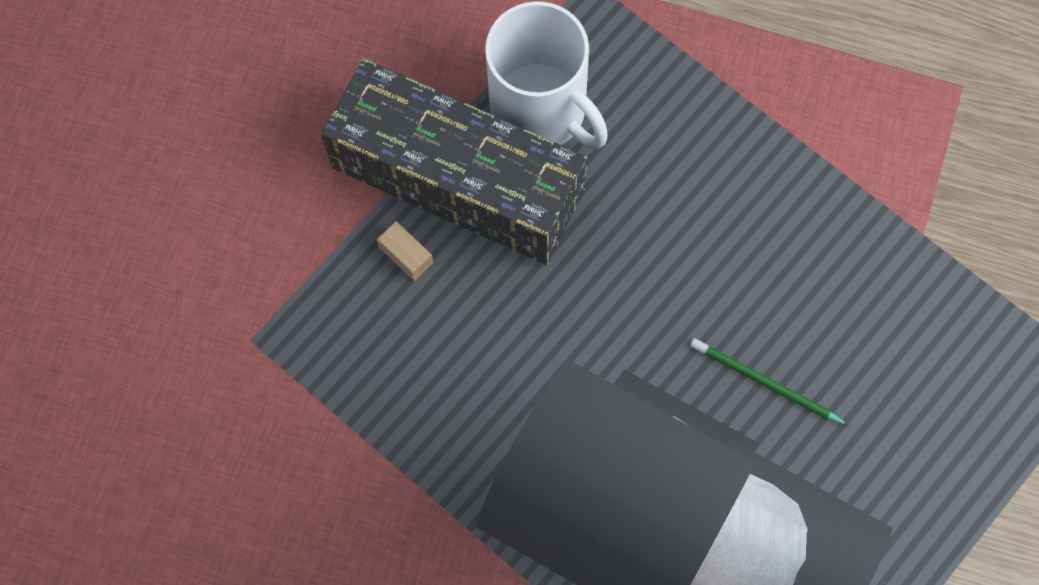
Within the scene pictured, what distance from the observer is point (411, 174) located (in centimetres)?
131.4

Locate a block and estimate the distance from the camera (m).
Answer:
(405,250), 1.350 m

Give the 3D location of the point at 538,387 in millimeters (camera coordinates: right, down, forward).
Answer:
(15, 74, 1341)

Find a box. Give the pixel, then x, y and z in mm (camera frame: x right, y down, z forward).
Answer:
(454, 161), at (-49, -100, 1317)

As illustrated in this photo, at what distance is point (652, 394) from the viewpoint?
3.758ft

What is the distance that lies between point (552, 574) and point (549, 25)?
1.390ft

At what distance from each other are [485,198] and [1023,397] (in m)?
0.445

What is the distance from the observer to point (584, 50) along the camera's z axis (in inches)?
51.82

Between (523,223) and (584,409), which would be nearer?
(584,409)

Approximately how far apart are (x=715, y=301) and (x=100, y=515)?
50.6 cm

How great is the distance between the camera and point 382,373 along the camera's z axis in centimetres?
134.6

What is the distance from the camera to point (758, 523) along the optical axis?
0.888 metres

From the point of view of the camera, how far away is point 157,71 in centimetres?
142.4

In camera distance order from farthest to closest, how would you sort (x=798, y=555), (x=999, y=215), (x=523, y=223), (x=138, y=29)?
(x=999, y=215) > (x=138, y=29) > (x=523, y=223) > (x=798, y=555)

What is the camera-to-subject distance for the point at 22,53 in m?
1.430

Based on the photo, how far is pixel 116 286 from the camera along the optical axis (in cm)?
137.0

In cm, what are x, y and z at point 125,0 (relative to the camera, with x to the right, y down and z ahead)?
(-33.1, -24.5, 144.3)

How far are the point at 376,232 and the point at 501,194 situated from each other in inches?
4.98

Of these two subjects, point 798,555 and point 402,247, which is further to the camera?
point 402,247
